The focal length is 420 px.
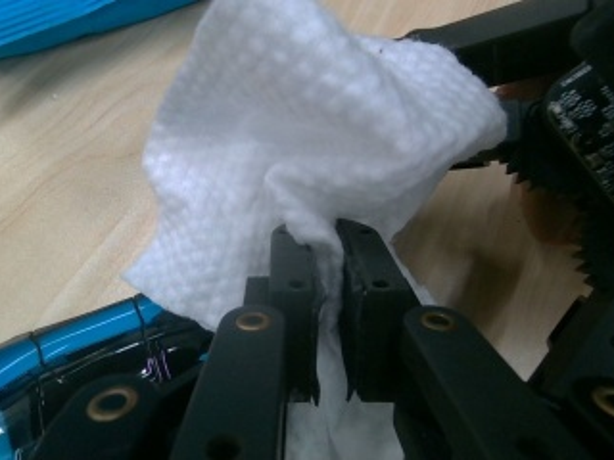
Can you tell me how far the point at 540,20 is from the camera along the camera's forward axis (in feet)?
0.31

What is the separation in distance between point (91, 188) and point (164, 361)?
79 millimetres

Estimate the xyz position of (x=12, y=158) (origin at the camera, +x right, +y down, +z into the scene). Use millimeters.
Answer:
(-102, -25, 137)

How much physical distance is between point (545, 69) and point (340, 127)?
4.9cm

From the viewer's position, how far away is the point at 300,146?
9.9 centimetres

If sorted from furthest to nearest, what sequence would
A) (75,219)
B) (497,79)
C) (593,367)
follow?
(75,219) > (497,79) > (593,367)

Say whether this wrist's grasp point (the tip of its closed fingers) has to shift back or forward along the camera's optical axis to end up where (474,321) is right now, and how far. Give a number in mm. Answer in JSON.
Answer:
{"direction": "forward", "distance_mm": 40}

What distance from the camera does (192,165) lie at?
105 mm

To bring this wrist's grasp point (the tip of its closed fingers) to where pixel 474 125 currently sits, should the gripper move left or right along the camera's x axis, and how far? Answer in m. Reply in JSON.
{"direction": "right", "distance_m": 0.031}

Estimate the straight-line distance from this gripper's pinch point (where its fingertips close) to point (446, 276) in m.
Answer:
0.07

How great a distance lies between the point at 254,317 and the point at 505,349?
0.12 meters

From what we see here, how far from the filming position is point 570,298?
168mm

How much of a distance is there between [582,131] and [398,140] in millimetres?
37

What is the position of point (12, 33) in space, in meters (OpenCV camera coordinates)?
(-0.095, -0.064, 0.128)

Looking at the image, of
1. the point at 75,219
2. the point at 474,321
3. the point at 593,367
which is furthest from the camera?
the point at 474,321

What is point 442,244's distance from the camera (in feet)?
0.54

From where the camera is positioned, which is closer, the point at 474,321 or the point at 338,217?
the point at 338,217

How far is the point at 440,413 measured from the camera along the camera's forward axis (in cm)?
5.6

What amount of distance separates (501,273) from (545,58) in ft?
0.30

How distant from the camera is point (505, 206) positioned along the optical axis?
0.581ft

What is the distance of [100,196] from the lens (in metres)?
0.14

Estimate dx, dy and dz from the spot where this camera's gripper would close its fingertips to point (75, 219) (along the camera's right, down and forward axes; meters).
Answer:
(-0.080, -0.011, 0.020)

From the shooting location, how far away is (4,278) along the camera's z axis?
123mm

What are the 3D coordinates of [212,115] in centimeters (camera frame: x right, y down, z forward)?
(-2.4, -2.9, 10.5)

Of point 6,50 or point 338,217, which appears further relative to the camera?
point 6,50

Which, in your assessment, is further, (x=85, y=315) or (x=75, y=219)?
(x=75, y=219)
